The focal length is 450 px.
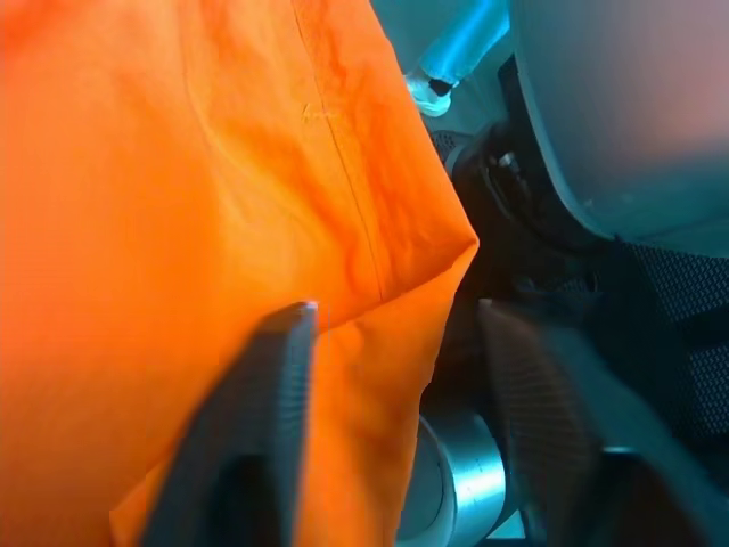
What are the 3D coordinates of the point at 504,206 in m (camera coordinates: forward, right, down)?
(0.159, 0.049, -0.025)

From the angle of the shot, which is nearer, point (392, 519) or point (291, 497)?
point (291, 497)

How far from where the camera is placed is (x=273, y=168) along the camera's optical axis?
0.117 metres

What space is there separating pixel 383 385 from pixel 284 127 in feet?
0.236

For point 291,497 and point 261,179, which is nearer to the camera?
point 291,497

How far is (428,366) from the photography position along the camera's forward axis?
0.106m

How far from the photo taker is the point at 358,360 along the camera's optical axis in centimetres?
10.5

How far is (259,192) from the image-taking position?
11.3cm

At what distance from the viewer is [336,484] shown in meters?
0.095

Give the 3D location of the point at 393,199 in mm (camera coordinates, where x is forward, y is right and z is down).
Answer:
(124, 8, -21)

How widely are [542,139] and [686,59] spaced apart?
38mm

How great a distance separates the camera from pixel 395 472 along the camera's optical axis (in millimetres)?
101

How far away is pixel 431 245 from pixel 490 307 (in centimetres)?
2.7

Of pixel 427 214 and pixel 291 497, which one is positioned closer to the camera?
pixel 291 497

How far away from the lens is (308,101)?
4.95 inches

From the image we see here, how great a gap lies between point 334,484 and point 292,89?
0.102 meters

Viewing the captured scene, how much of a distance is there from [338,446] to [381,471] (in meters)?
0.011

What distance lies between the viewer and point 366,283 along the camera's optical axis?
11.8cm

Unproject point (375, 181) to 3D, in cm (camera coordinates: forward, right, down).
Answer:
(12.6, 0.3, -2.6)

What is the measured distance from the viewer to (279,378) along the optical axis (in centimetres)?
7.3

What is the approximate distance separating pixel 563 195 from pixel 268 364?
100 millimetres
